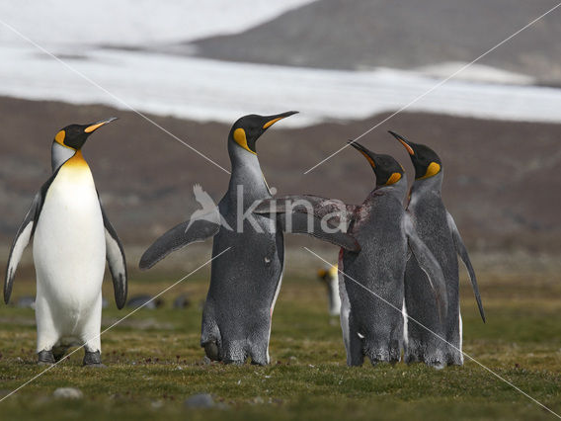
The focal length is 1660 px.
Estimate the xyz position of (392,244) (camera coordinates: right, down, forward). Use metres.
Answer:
(1.32, 0.40, 19.62)

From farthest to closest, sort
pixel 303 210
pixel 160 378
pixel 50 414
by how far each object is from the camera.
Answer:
pixel 303 210 → pixel 160 378 → pixel 50 414

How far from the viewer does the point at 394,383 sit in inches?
644

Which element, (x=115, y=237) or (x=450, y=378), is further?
(x=115, y=237)

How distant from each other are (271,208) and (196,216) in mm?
1275

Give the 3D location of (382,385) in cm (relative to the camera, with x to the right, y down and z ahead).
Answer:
(100, 171, 1623)

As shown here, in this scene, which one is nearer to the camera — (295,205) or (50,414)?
(50,414)

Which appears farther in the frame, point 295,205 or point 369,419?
point 295,205

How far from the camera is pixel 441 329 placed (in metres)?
20.5

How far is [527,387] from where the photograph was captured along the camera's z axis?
55.0 ft

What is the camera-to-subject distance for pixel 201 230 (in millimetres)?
19775

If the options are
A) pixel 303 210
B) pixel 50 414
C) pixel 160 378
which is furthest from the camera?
pixel 303 210

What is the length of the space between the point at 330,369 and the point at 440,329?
2248 millimetres

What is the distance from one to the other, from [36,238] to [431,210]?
16.3 ft

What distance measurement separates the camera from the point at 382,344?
1949cm

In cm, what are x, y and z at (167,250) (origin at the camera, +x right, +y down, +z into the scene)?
(-135, 48, 1983)

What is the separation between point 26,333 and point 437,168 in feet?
53.7

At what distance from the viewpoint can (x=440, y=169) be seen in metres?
21.5

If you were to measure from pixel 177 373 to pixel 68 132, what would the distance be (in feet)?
12.3

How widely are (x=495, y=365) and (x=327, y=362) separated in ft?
9.65

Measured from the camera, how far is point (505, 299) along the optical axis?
77.0 meters

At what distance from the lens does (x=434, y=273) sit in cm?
1967

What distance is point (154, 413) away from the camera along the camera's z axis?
1229 cm
